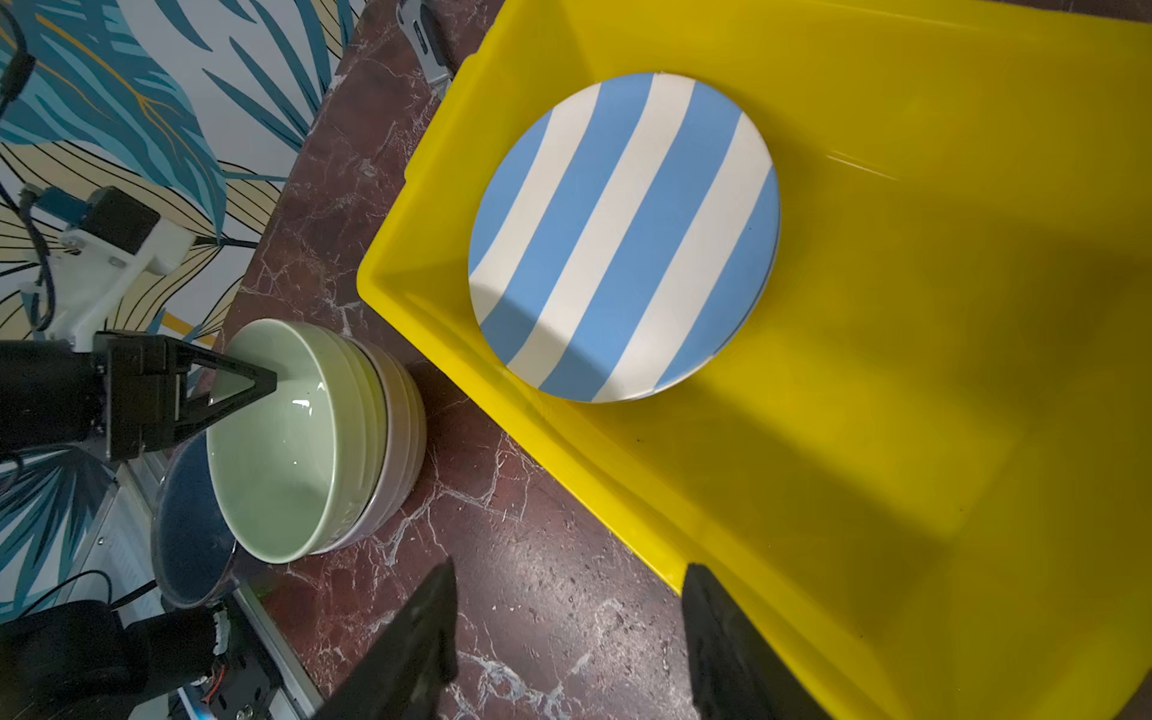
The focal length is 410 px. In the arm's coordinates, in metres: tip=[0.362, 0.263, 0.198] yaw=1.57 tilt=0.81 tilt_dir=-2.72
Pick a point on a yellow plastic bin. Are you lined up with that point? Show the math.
Yellow plastic bin: at (897, 466)
Going straight down, the gripper lands at: (640, 529)
Offset right in the image ≈ 0.119 m
Offset up in the image ≈ 0.023 m
Image right, in the arm's axes = (cos(yaw), sin(yaw)) = (cos(1.57), sin(1.57)) = (0.001, 1.000)
Image up, in the arm's axes = (-sin(yaw), cos(yaw)) = (-1.000, 0.001)
Move = offset right · image right + offset up · image up = 0.119 · (0.001, 1.000) + 0.023 · (-1.000, 0.001) = (-0.023, 0.119) m
Goal = tip + move = (0.362, 0.263) + (-0.023, 0.119) = (0.339, 0.382) m
Length of the move = √((-0.023)² + 0.119²) = 0.121 m
Lined up (within 0.02 m)? 0.121 ≥ 0.02, so no
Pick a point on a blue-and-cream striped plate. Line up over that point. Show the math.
Blue-and-cream striped plate: at (626, 233)
Going straight down, the gripper lands at: (640, 529)
Offset right in the image ≈ -0.010 m
Offset up in the image ≈ 0.157 m
Image right, in the arm's axes = (cos(yaw), sin(yaw)) = (cos(1.57), sin(1.57)) = (0.001, 1.000)
Image up, in the arm's axes = (-sin(yaw), cos(yaw)) = (-1.000, 0.001)
Move = offset right · image right + offset up · image up = -0.010 · (0.001, 1.000) + 0.157 · (-1.000, 0.001) = (-0.157, -0.010) m
Goal = tip + move = (0.362, 0.263) + (-0.157, -0.010) = (0.205, 0.253) m
Length of the move = √((-0.157)² + (-0.010)²) = 0.157 m
Lined up already (within 0.02 m)? 0.157 ≥ 0.02, so no
